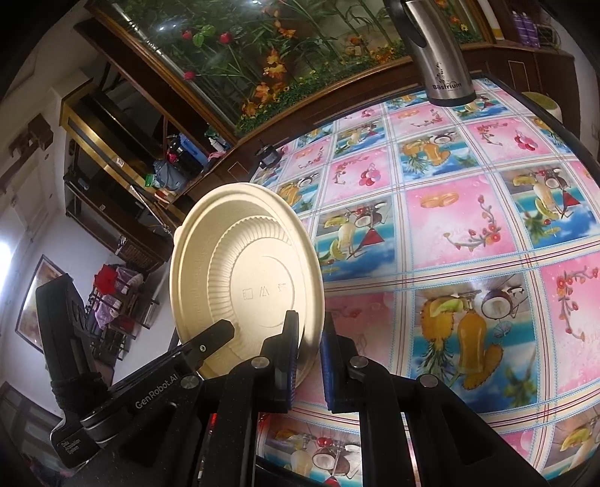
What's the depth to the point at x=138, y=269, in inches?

about 137.8 inches

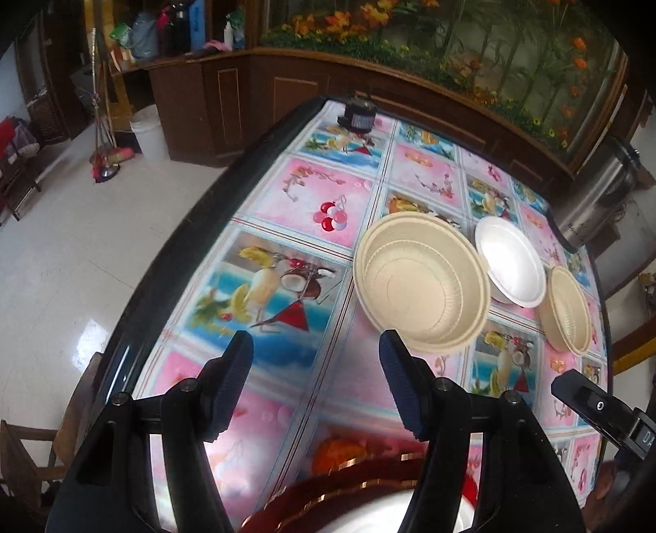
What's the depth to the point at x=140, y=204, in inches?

about 48.2 inches

